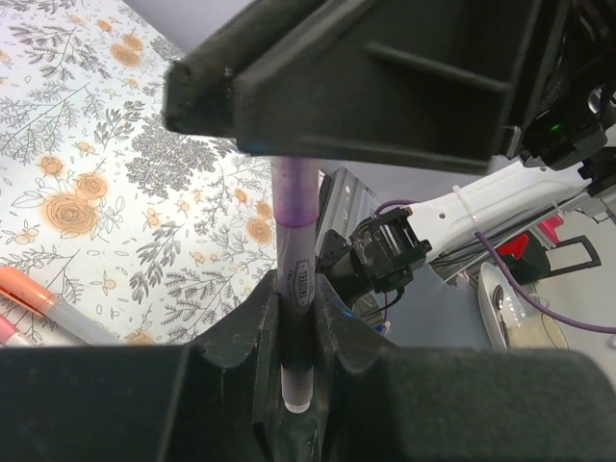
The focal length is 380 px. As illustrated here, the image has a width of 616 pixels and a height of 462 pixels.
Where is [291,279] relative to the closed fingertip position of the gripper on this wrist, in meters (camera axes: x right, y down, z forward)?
(-0.001, -0.005, -0.041)

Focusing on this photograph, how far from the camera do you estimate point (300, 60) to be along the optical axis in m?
0.066

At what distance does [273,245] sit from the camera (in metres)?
0.503

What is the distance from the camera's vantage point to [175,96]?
75mm

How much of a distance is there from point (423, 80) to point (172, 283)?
1.117ft

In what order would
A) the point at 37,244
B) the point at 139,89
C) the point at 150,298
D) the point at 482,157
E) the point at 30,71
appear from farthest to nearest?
the point at 139,89 → the point at 30,71 → the point at 150,298 → the point at 37,244 → the point at 482,157

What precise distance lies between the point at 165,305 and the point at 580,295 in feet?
8.576

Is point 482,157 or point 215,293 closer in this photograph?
point 482,157

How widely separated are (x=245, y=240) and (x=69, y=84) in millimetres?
269

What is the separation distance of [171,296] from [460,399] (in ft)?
1.210

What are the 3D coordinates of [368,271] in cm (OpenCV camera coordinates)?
(7.9, 4.4, 44.3)

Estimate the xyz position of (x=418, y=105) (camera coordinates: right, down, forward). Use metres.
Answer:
(0.028, -0.030, 0.088)

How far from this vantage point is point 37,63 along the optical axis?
1.354ft

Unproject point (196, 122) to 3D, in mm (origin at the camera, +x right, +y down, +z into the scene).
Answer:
(-22, -23, 79)

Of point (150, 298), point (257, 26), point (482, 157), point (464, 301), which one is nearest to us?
point (257, 26)

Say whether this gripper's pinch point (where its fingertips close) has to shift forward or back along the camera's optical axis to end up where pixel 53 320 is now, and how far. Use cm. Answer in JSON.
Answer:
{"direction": "forward", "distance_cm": 13.3}

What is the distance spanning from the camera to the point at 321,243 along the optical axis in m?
0.577

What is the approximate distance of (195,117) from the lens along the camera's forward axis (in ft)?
0.258

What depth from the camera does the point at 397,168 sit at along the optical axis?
727 mm

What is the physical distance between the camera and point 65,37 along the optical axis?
461 mm

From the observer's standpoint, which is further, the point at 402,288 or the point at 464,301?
the point at 464,301

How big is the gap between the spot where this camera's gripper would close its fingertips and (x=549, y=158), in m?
0.176

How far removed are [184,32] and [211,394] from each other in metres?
0.713

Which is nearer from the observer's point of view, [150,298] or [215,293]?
[150,298]

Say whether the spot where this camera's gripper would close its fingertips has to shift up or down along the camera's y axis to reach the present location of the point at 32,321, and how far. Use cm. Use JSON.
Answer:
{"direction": "down", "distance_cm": 4.9}

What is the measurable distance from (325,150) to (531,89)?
83mm

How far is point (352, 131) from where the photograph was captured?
7.8 cm
